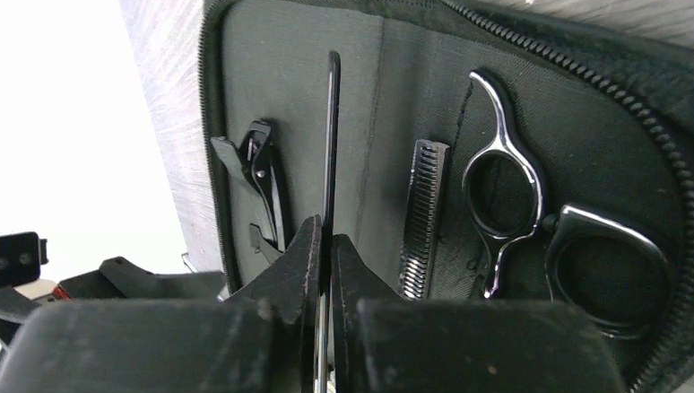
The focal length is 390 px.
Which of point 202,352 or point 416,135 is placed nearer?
point 202,352

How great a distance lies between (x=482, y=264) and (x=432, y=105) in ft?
0.161

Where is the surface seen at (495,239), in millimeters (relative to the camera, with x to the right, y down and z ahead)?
(40, 11, 105)

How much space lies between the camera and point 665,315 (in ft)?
0.246

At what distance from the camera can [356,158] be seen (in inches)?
6.06

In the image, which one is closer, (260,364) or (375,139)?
(260,364)

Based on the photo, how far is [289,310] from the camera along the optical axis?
0.076m

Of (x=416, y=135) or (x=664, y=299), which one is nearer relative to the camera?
(x=664, y=299)

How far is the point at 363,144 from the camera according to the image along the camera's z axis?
0.485 feet

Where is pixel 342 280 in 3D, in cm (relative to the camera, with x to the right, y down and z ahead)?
(-0.1, 2.1, 9.6)

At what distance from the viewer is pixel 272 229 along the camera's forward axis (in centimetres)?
19.4

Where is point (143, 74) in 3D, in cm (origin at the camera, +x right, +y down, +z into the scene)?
(-30.2, -18.0, 56.2)

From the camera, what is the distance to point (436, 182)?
0.388 ft

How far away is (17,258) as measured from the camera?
11.39 inches

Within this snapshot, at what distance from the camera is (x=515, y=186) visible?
0.098 meters

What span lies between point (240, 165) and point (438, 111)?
97 mm

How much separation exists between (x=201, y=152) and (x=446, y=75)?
338mm

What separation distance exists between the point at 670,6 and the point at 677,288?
5.2 centimetres

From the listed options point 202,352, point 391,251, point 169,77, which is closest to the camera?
point 202,352

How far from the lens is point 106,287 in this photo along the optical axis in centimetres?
32.5

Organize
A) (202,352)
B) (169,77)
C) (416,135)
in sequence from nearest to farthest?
(202,352) < (416,135) < (169,77)

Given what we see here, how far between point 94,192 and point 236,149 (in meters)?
0.604

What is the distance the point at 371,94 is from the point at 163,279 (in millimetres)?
267
